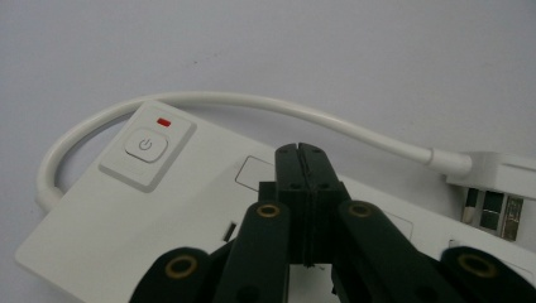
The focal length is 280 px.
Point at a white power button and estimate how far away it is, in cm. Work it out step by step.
Position in the image: (146, 145)
Edges: (139, 158), (152, 131)
Apparent size = √((152 - 139)² + (158 - 131)²) = 30 px
Actual size ≈ 1.4 cm
Depth = focal length × actual size / apparent size = 280 × 1.4 / 30 = 13.1 cm
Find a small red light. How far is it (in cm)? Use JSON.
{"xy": [164, 123], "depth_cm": 12.8}
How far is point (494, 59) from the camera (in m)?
0.189
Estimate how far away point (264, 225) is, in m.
0.067
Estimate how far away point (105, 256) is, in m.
0.102
